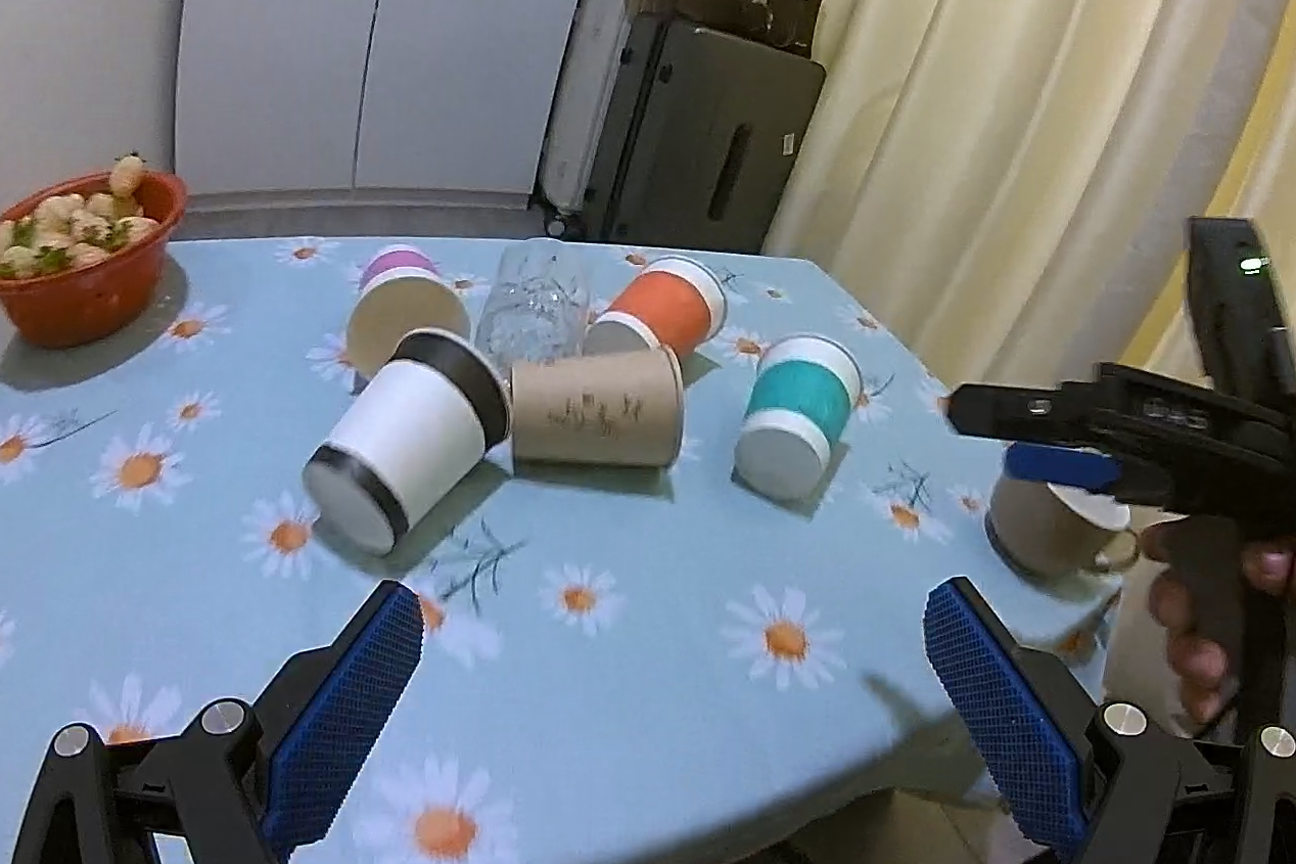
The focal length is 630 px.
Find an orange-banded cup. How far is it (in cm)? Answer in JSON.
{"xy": [663, 310], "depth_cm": 40.9}
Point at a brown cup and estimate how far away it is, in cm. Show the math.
Position in the image: (594, 409)
Edge pixels: (510, 408), (684, 408)
Span in pixels = 684 - 510 = 174 px
Physical span ~ 9.0 cm
Distance = focal length * physical span / span in pixels = 630 * 9.0 / 174 = 32.6 cm
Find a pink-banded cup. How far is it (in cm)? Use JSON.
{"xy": [400, 310], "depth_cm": 33.0}
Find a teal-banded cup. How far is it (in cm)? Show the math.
Position in the image: (796, 415)
Edge pixels: (748, 398), (842, 436)
Span in pixels = sqrt((842 - 748)**2 + (436 - 398)**2) = 101 px
Physical span ~ 6.1 cm
Distance = focal length * physical span / span in pixels = 630 * 6.1 / 101 = 38.0 cm
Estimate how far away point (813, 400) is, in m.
0.368
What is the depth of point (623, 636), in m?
0.274
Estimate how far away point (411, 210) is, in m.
1.515
